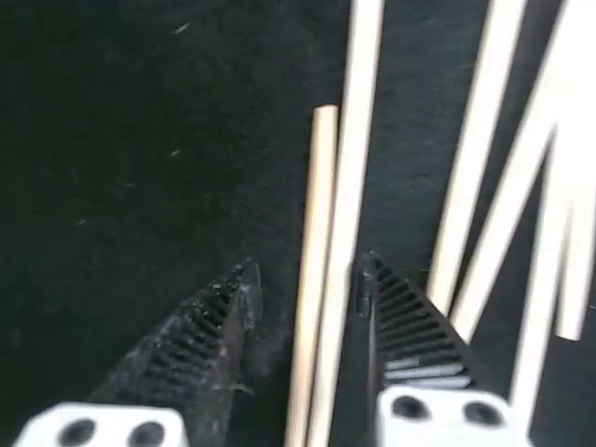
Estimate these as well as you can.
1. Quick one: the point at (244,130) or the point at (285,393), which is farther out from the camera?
point at (285,393)
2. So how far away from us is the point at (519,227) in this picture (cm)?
13.8
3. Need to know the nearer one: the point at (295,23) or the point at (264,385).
point at (295,23)
